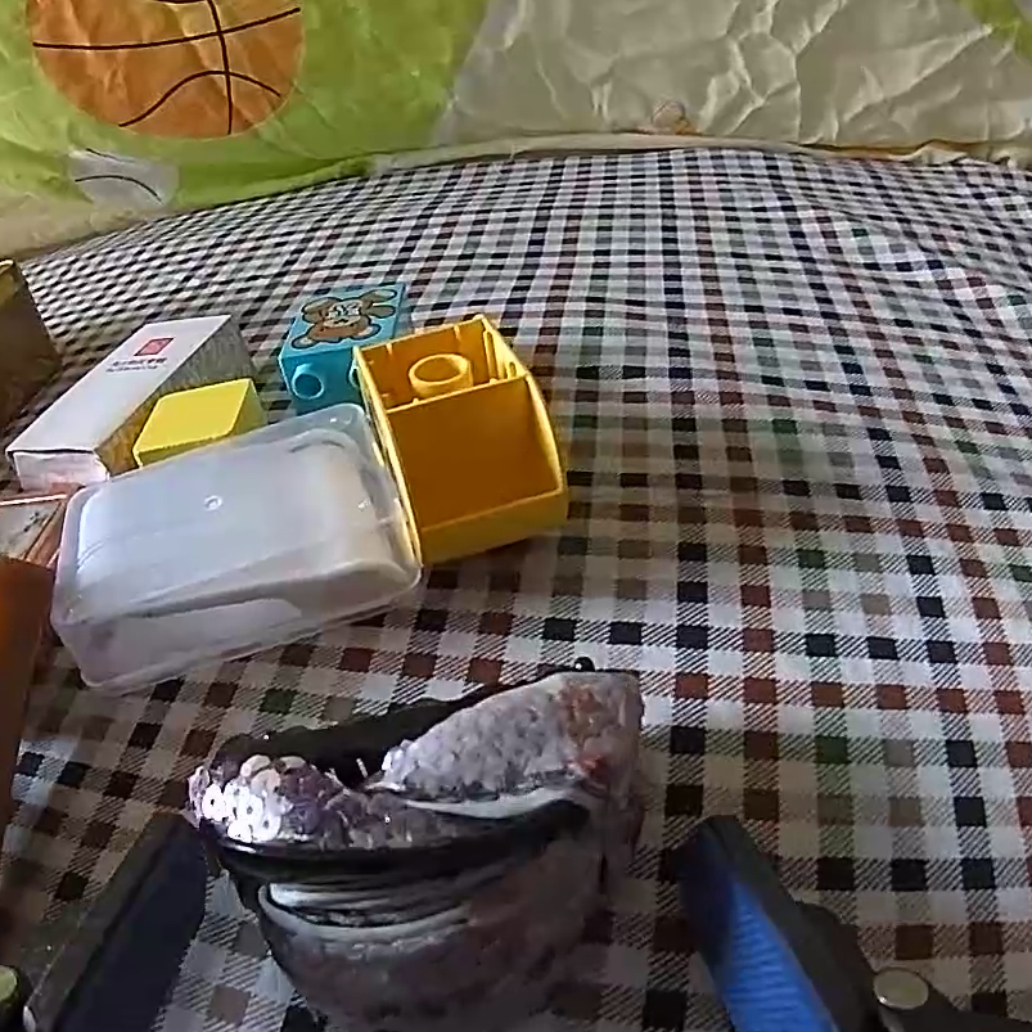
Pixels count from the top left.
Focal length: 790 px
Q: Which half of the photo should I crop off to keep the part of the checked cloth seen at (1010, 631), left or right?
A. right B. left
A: B
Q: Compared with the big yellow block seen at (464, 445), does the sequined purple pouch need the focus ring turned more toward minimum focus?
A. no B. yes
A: B
